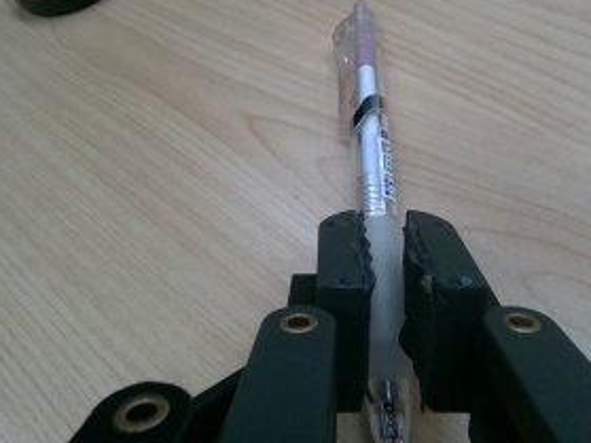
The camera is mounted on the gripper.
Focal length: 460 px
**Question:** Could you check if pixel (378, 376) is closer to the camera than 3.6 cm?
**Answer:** no

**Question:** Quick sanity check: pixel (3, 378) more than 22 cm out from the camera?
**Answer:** no

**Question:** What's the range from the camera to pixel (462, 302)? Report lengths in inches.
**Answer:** 2.7 in

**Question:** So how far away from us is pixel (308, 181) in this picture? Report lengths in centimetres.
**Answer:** 13.5 cm

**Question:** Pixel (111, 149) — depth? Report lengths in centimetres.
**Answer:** 15.9 cm

